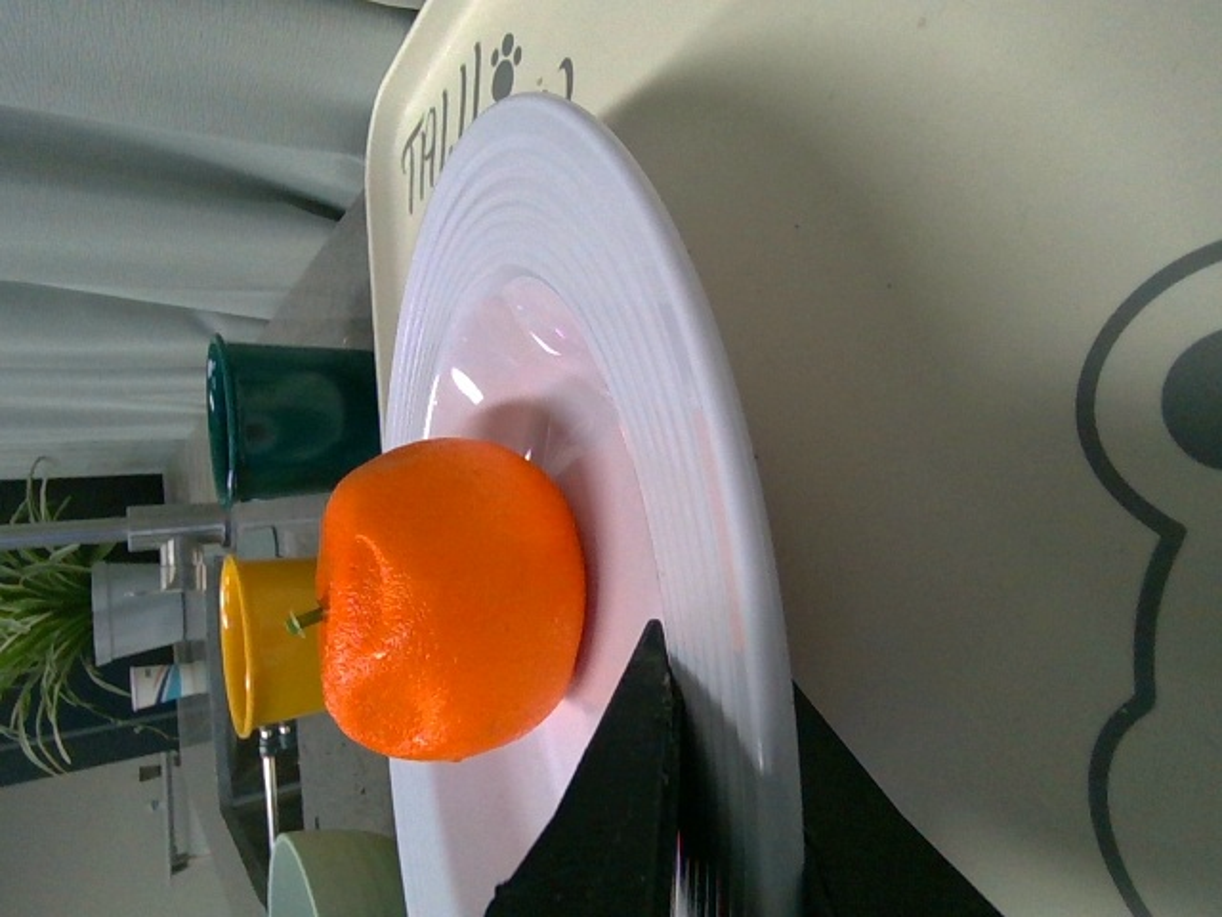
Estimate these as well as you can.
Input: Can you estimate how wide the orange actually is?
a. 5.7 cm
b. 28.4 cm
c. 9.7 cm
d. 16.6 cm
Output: a. 5.7 cm
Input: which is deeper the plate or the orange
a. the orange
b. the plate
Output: a. the orange
